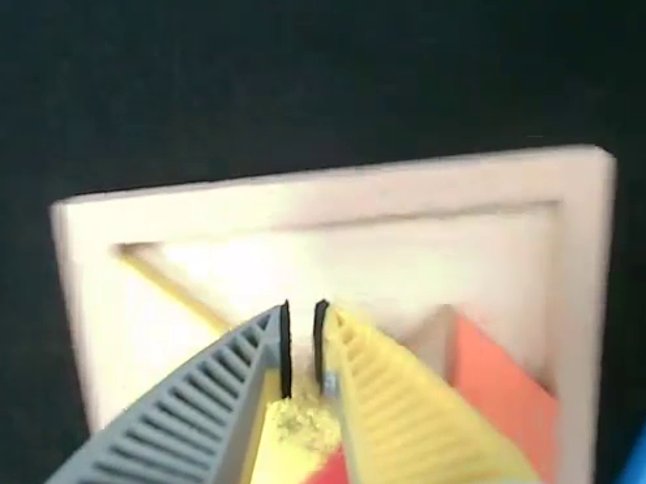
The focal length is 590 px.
Q: Distance of the surface at (107,85) from camera < 5 cm? Yes or no?
A: no
Q: Distance of the wooden tray at (307,196) from camera < 20 cm? Yes or no?
A: yes
Q: Distance of the surface at (476,98) from camera < 8 cm? Yes or no?
A: no
Q: Distance of the surface at (308,249) from camera < 30 cm? Yes or no?
A: yes
